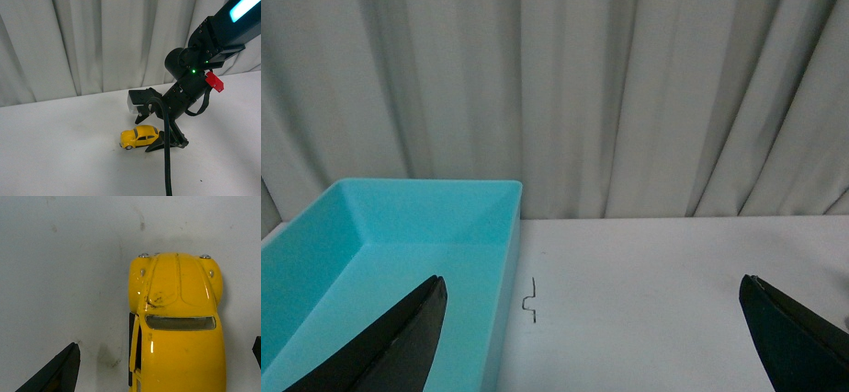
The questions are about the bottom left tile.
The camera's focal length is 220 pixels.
Tell me the gap between the fingertips and the yellow beetle toy near (179, 348).
Options: 3.0 centimetres | 1.6 centimetres
1.6 centimetres
